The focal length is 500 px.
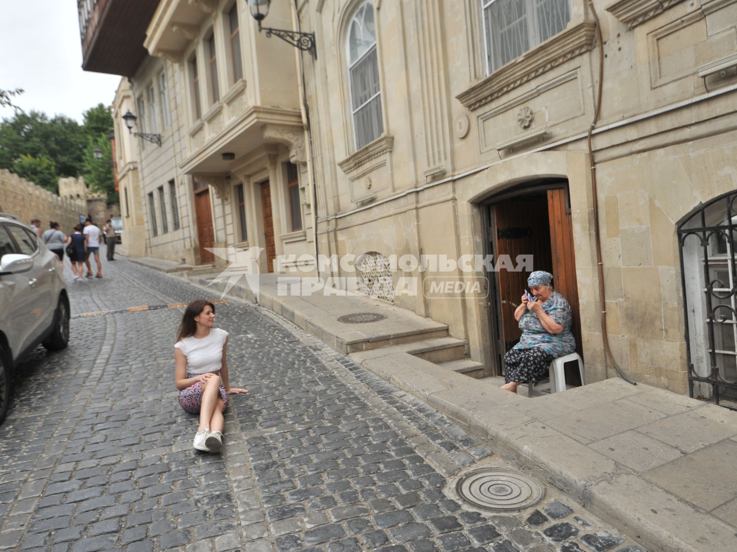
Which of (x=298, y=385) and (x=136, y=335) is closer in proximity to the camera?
(x=298, y=385)

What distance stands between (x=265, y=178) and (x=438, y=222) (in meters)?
7.79

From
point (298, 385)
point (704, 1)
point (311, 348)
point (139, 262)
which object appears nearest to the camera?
point (704, 1)

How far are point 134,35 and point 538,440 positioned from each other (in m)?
21.2

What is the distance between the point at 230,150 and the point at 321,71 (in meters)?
4.12

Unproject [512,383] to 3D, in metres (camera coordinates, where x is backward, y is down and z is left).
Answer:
(-5.31, 1.15, -1.53)

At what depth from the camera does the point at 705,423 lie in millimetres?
3734

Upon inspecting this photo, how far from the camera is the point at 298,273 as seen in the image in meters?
12.4

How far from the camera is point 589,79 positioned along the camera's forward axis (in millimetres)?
4968

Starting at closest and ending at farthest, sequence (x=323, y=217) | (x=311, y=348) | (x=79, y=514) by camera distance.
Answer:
(x=79, y=514) < (x=311, y=348) < (x=323, y=217)

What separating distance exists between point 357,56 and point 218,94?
6.50m

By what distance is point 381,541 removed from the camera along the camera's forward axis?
2666mm

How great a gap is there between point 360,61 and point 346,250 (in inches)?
141

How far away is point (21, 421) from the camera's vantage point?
441cm

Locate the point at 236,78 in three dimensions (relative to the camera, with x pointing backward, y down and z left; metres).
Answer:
(-12.87, -5.11, 3.41)

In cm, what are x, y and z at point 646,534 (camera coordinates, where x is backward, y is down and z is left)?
(-253, 130, -141)

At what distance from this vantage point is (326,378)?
5.50 meters

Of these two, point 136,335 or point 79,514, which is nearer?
point 79,514

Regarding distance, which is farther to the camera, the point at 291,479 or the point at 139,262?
the point at 139,262

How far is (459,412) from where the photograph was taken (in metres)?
4.17

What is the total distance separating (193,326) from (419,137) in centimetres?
477

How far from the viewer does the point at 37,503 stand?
10.2ft

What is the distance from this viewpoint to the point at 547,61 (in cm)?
535
